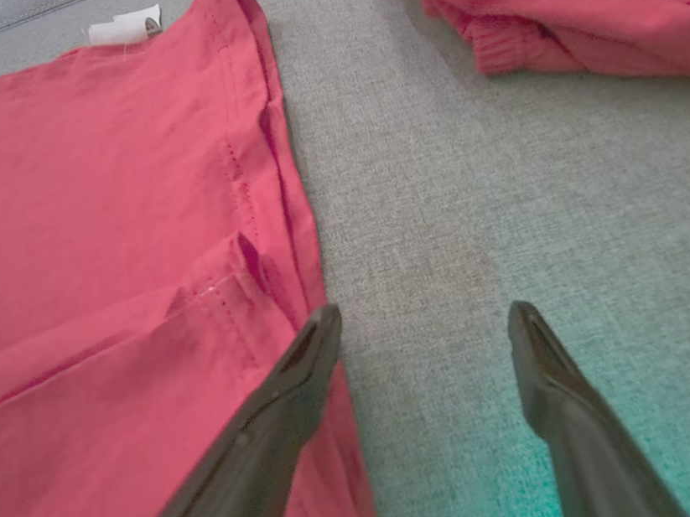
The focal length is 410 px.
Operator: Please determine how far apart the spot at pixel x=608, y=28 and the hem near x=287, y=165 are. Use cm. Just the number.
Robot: 11
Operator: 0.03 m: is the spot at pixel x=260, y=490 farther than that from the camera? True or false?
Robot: True
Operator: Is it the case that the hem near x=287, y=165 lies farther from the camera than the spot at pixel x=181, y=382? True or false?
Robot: True
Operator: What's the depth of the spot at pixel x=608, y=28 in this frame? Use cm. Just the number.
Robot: 12
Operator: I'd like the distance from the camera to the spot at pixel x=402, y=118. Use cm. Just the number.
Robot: 15
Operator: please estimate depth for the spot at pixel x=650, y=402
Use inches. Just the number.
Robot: 3
